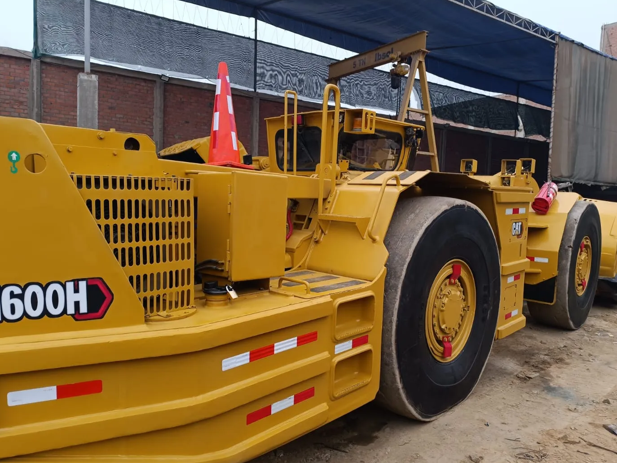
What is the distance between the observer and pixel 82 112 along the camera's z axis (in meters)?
7.71

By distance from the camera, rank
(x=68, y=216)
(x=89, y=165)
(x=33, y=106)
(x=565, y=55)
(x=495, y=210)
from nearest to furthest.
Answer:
(x=68, y=216), (x=89, y=165), (x=495, y=210), (x=33, y=106), (x=565, y=55)

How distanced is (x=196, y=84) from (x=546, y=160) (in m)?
15.6

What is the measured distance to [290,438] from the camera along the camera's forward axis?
7.16 ft

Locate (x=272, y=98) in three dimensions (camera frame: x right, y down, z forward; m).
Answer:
(-0.82, -3.03, 11.55)

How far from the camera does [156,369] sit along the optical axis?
1739 millimetres

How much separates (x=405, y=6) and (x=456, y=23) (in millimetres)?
1703

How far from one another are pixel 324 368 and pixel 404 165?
223 cm

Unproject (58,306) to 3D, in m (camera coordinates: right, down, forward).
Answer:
(-0.81, 0.25, 1.64)

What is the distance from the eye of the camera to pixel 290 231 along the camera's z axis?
10.0ft

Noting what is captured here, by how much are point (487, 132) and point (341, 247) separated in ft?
53.8

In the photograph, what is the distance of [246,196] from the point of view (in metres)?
2.16

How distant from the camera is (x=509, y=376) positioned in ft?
13.6

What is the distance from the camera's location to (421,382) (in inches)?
116

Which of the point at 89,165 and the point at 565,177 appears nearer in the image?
the point at 89,165

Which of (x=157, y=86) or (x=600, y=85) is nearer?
(x=157, y=86)

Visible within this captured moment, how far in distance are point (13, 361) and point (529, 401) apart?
338 cm

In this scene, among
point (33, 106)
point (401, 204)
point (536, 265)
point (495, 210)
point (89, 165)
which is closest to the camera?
point (89, 165)

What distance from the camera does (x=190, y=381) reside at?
180 cm

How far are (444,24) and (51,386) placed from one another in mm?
12580

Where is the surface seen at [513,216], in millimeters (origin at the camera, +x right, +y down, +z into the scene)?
(1601, -115, 3971)

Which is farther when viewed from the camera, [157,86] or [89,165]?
[157,86]

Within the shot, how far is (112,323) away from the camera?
1.73 metres
